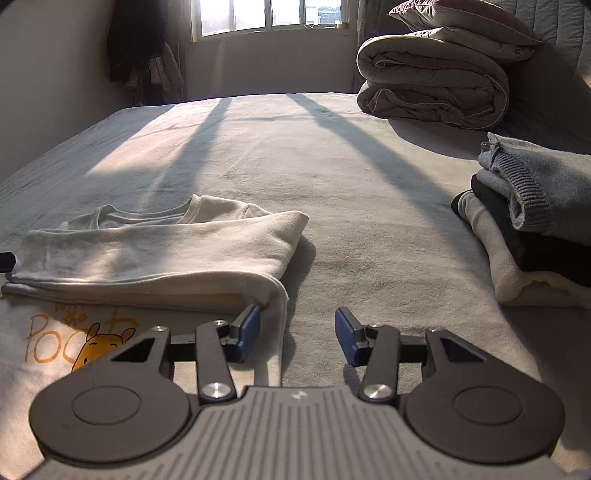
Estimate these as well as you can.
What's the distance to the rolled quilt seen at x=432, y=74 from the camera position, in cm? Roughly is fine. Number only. 63
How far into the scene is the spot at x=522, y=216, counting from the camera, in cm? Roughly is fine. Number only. 14
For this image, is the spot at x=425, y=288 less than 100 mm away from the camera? nope
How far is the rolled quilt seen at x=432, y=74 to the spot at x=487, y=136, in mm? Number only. 247
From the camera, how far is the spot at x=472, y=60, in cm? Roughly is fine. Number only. 56
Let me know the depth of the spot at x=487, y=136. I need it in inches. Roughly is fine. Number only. 23
